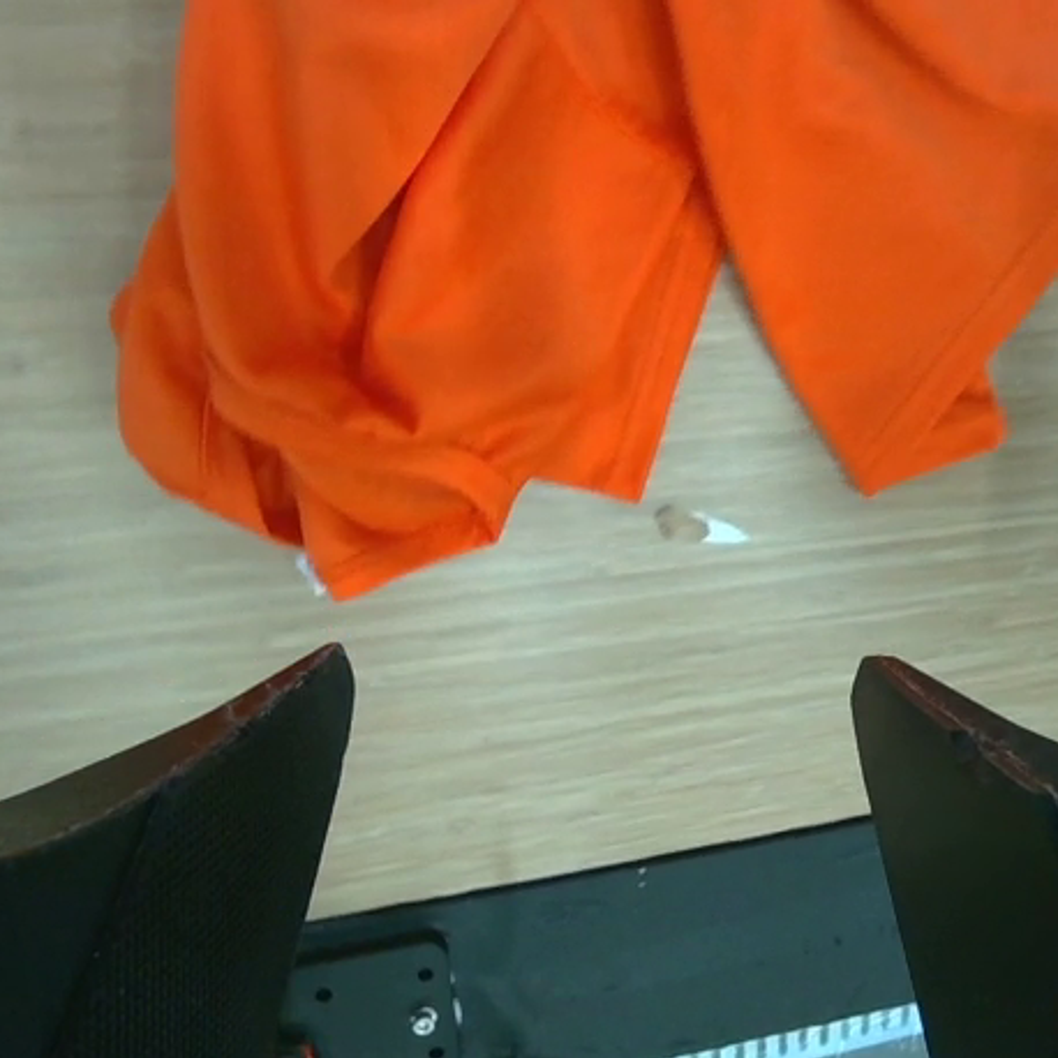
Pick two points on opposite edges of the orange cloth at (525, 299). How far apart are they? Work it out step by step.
Actual size ≈ 32.0 cm
Edge pixels: (118, 299), (1036, 299)
Size in pixels = 1036 - 118 = 918 px
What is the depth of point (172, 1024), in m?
0.09
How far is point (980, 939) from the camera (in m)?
0.10
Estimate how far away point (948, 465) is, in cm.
36.4
